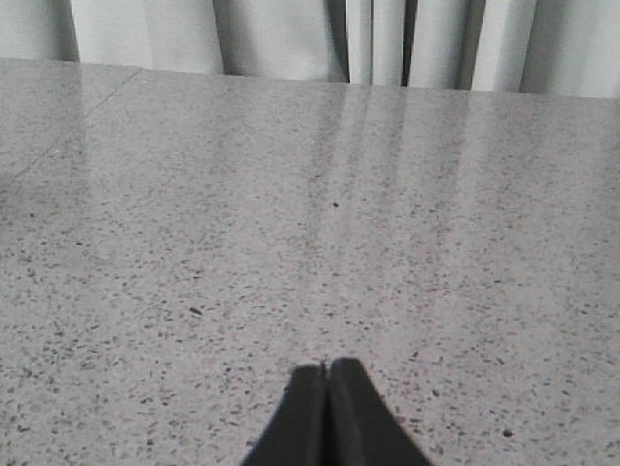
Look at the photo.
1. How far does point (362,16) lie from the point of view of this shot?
Around 59 cm.
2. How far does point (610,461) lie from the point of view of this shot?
Around 20 cm.
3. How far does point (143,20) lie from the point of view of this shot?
Around 58 cm.
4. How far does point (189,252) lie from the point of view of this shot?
Around 31 cm.
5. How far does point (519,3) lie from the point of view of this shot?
Around 59 cm.
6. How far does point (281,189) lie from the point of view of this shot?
Around 38 cm.
